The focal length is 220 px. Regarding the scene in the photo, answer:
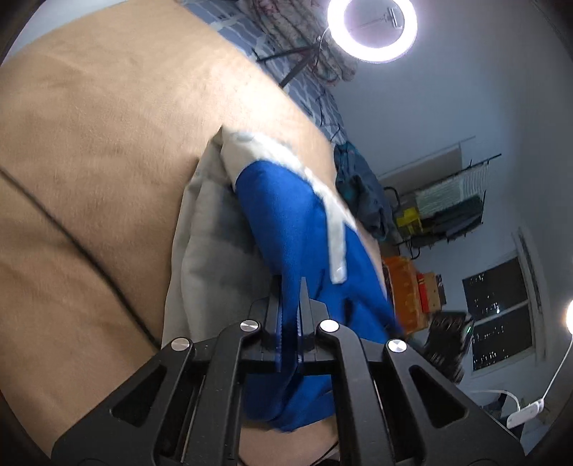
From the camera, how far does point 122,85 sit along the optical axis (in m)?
0.147

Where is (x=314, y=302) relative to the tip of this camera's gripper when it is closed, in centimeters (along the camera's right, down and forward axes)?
(1.3, 0.0, -3.4)

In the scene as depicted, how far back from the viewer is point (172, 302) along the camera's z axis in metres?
0.131

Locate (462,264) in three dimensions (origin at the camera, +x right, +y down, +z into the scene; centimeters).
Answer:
(277.6, 60.5, 263.1)

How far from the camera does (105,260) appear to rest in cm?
11.2

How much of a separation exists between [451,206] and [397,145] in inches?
39.89

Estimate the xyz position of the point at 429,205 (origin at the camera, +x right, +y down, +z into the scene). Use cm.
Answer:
(159.0, -23.3, 209.1)

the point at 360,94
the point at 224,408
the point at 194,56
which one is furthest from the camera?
the point at 360,94

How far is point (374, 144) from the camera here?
6.579 ft

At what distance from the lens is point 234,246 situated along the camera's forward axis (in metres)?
0.153

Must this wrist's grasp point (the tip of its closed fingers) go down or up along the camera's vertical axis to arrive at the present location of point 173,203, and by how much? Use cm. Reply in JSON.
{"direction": "up", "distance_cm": 5.5}

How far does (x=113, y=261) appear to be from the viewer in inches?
4.62

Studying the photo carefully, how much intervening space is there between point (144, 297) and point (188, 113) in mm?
210

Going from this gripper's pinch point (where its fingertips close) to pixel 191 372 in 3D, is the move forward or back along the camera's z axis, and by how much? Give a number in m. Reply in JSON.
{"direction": "back", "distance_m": 0.072}

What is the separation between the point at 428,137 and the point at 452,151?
1.445 ft

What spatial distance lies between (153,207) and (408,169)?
2653mm

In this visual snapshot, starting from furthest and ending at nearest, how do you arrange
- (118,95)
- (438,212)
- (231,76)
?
(438,212) → (231,76) → (118,95)

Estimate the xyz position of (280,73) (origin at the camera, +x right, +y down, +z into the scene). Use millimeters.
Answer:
(-21, -519, 619)

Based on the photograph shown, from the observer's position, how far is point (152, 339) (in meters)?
0.120

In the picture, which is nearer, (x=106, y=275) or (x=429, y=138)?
(x=106, y=275)

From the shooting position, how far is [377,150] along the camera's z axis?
207.2 centimetres

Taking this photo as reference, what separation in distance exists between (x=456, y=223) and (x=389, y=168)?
3.439 feet

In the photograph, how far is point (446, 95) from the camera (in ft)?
4.510

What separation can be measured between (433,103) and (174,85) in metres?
2.212

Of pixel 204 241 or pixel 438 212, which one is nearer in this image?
pixel 204 241

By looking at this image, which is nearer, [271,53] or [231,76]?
[231,76]

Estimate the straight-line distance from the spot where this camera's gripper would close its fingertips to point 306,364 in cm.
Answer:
6.7
